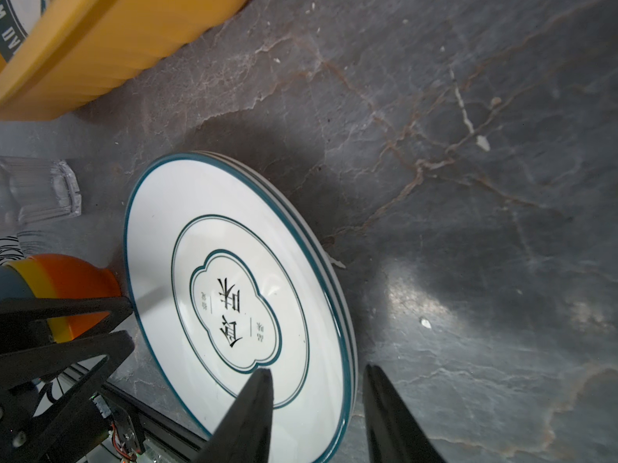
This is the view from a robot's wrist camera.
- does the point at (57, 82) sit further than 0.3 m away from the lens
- no
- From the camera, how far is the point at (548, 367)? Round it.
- about 0.10 m
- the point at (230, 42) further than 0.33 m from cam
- no
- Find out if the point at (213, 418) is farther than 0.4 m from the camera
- no
